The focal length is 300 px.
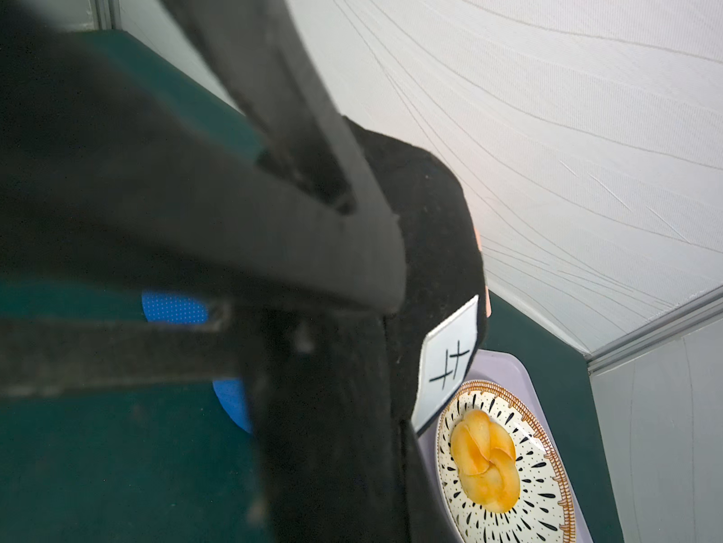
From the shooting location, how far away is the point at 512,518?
372mm

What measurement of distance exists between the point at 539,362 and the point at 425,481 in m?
0.639

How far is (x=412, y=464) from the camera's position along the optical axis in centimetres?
7.2

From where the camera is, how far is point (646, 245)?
495mm

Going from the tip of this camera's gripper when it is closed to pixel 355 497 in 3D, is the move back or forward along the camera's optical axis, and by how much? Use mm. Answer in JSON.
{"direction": "back", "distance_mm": 36}

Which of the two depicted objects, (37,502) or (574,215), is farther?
(574,215)

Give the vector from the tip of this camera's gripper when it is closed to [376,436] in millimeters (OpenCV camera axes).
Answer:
(-3, -16, -31)

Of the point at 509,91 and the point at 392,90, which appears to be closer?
the point at 509,91

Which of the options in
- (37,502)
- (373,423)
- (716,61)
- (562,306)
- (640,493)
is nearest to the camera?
(373,423)

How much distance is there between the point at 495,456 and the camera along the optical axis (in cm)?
38.0

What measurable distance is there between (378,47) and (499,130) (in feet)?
0.778

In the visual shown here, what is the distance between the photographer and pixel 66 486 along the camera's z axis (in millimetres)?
258

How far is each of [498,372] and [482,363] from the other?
0.035 metres

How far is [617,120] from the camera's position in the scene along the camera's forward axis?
0.423 m

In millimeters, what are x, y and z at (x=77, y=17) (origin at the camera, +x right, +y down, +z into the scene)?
(-500, -416, 558)

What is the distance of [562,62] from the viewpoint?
41.3 centimetres

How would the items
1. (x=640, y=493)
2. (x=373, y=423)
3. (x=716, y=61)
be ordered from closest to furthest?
(x=373, y=423), (x=716, y=61), (x=640, y=493)

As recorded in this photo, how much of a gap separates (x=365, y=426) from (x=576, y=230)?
24.23 inches

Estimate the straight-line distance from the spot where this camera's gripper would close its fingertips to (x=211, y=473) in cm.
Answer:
27.9

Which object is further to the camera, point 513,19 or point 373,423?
point 513,19

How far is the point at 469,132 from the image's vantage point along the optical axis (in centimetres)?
51.4

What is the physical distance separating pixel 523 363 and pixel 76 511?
0.619m

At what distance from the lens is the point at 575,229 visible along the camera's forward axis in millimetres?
529

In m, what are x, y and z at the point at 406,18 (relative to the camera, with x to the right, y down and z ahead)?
(0.069, -0.363, 0.456)

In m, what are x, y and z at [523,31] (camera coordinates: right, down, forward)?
(0.230, -0.317, 0.411)

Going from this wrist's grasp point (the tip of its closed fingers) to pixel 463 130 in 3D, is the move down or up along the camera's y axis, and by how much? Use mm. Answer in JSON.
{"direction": "up", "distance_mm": 278}

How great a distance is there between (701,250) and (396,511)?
0.690 m
